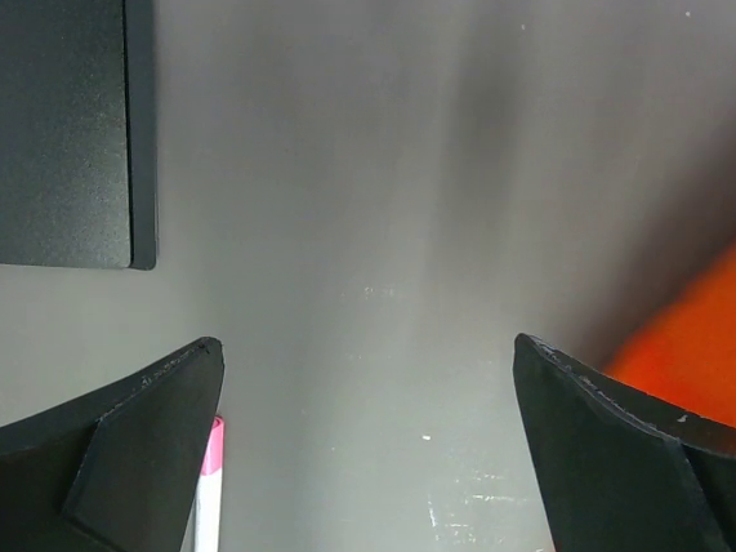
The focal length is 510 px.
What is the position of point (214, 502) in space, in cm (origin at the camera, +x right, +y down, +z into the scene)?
(-8.6, 12.7, 27.9)

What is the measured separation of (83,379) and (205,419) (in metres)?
0.15

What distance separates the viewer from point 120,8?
0.18m

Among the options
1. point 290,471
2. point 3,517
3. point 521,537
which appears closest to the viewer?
point 3,517

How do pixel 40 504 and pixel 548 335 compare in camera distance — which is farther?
pixel 548 335

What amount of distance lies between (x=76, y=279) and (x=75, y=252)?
17 mm

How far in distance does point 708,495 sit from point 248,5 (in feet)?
0.66

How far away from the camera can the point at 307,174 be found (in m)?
0.21

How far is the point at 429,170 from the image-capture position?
217 mm

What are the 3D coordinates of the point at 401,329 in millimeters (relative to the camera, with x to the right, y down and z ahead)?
(16, 26, 246)

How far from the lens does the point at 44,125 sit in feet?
0.65

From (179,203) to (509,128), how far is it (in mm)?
144

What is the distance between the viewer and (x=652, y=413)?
8.7cm

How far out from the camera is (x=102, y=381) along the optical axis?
0.816 feet

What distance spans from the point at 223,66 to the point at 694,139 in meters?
0.20

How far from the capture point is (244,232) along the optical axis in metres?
0.22

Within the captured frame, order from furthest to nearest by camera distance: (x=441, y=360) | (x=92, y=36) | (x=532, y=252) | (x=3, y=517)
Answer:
(x=441, y=360)
(x=532, y=252)
(x=92, y=36)
(x=3, y=517)

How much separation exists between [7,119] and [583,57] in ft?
0.75

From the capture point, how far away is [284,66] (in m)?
0.20

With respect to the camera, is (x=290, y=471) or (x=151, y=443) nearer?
(x=151, y=443)

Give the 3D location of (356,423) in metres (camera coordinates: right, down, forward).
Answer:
(-0.006, 0.079, 0.267)

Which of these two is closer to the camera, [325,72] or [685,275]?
[325,72]

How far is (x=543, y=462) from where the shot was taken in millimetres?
122
